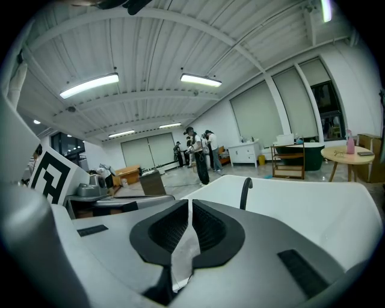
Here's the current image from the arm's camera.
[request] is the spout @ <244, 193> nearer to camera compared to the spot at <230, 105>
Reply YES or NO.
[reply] YES
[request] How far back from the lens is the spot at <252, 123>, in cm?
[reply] Somewhere near 265.2 cm.
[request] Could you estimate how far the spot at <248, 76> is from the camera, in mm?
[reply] I'd estimate 1974 mm.
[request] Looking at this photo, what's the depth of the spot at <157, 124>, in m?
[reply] 4.607 m or so.
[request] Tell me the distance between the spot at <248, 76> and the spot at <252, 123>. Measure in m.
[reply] Just about 1.509 m.
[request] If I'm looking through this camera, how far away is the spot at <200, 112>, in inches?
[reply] Maybe 167.7 in.
